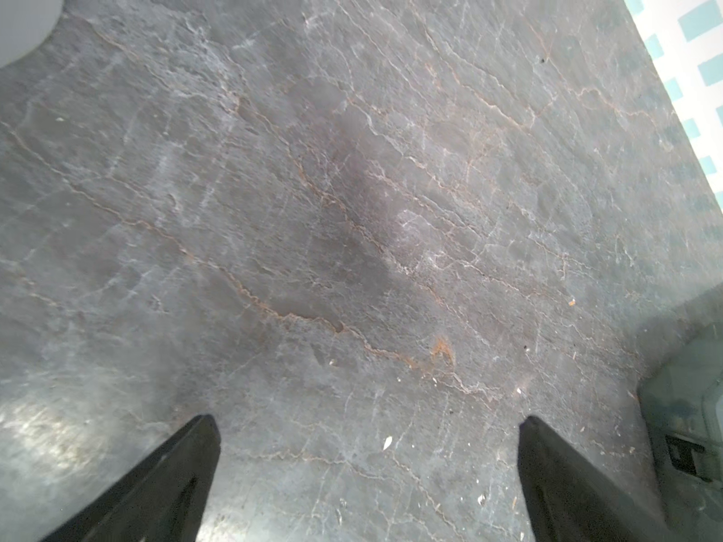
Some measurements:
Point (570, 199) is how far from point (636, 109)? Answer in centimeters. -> I get 18.2 cm.
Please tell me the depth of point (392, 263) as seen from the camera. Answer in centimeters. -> About 17.7 cm from the camera.
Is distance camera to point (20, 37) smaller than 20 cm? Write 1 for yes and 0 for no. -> 1
